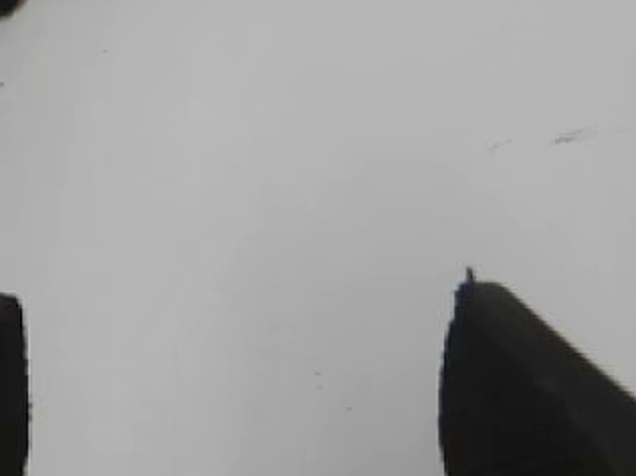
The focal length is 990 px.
- Which is the far one, point (418, 309) or point (130, 13)?
A: point (418, 309) B: point (130, 13)
- B
- Which is the far one, point (138, 23) or point (388, 243)?
A: point (138, 23) B: point (388, 243)
- A
- How far does the camera sit from point (616, 355)?
A: 58.8cm B: 36.8cm
- B
- How far away from the viewer does point (106, 224) sit?
A: 39.7cm B: 68.1cm
- A
- Estimate the camera's range to point (186, 386).
A: 94.0cm B: 36.3cm C: 151.5cm D: 58.4cm
- B
- How far would I have to move to get from point (186, 386) to point (616, 355) in a straight line?
A: 15.4cm B: 9.7cm C: 6.1cm D: 24.5cm
- A
- If you measured straight from point (138, 23) to point (418, 309) with a ruler, what would you get?
A: 27.1cm B: 19.0cm
- B
